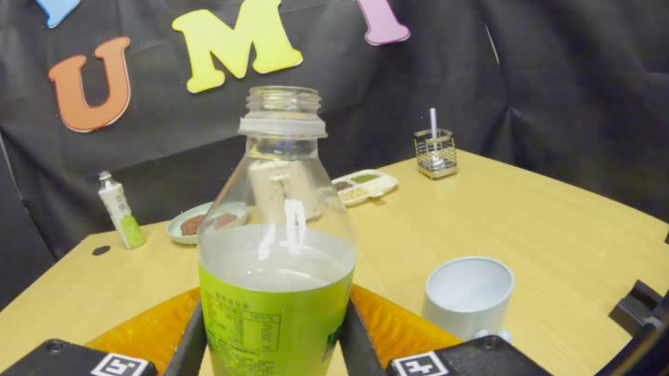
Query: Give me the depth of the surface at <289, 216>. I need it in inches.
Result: 4 in
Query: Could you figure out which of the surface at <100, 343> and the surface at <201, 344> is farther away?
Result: The surface at <201, 344>
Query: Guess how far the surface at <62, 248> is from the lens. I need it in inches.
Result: 27 in
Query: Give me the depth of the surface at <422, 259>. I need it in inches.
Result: 16 in
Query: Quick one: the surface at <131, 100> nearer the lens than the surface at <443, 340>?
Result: No
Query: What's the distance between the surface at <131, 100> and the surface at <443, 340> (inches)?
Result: 36 in
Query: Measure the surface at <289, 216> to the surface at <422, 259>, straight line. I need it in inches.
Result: 14 in
